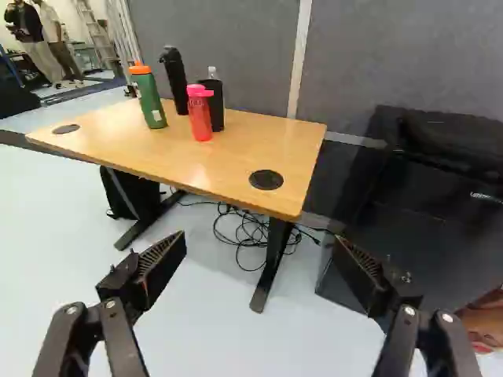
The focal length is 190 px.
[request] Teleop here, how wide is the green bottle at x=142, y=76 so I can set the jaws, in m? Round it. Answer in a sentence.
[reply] From the image, the width of the green bottle at x=142, y=76 is estimated at 0.07 m.
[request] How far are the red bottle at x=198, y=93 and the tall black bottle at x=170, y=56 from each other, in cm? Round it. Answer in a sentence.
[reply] From the red bottle at x=198, y=93 to the tall black bottle at x=170, y=56 it is 32 cm.
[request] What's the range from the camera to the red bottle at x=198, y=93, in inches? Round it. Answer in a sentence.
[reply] The depth of the red bottle at x=198, y=93 is 23 in.
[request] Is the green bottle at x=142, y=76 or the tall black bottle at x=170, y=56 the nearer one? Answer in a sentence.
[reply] In the depth comparison of the green bottle at x=142, y=76 and the tall black bottle at x=170, y=56, the closer one is the green bottle.
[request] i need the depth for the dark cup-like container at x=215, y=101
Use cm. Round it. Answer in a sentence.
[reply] The depth of the dark cup-like container at x=215, y=101 is 68 cm.
